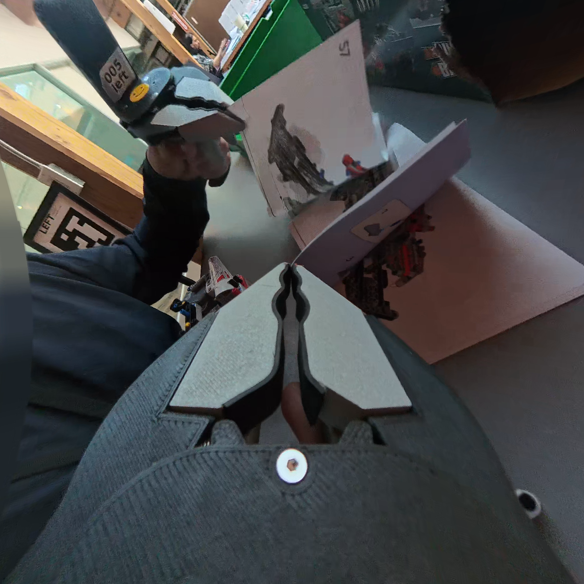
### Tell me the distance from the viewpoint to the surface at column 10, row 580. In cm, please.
4.0 cm

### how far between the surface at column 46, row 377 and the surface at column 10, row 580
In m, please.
0.304 m

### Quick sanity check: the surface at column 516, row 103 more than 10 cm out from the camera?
yes

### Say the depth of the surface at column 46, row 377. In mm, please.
259 mm

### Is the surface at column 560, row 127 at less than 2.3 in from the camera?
no

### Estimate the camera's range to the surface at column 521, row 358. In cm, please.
11.7 cm

